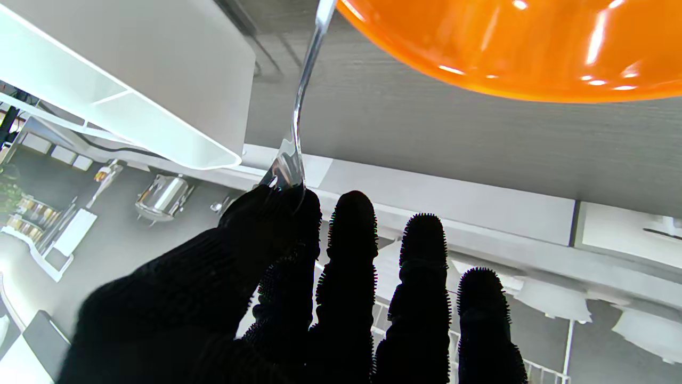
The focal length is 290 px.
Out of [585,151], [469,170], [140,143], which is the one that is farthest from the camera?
[469,170]

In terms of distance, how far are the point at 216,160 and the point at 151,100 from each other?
77 mm

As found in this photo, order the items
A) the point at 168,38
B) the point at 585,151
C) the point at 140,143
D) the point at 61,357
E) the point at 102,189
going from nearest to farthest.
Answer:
the point at 168,38
the point at 140,143
the point at 585,151
the point at 61,357
the point at 102,189

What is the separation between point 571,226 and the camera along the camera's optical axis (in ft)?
1.022

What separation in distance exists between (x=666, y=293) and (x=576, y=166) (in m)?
0.146

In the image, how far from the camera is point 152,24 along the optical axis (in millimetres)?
145

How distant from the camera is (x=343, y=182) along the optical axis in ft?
1.462

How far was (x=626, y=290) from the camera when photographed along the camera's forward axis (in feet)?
0.892

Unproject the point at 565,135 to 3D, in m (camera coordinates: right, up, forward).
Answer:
(0.181, 0.053, 0.226)

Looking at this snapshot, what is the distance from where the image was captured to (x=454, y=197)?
0.371 meters

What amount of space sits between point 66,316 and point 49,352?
0.058 metres

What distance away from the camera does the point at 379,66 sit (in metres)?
0.223

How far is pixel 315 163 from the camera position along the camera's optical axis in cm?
48.3

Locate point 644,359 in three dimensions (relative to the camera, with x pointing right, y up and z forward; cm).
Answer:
(27.3, -13.6, 24.8)

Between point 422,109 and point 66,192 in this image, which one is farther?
point 66,192

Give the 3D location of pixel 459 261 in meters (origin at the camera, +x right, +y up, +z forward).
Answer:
(0.145, -0.066, 0.335)

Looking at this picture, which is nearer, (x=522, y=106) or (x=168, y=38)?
(x=168, y=38)

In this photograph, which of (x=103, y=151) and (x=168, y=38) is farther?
(x=103, y=151)

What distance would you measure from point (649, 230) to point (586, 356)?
0.144 m

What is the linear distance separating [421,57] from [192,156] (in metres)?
0.171

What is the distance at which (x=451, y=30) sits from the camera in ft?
0.391

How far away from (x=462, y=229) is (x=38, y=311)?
2.489ft

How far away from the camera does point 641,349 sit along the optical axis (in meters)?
0.252
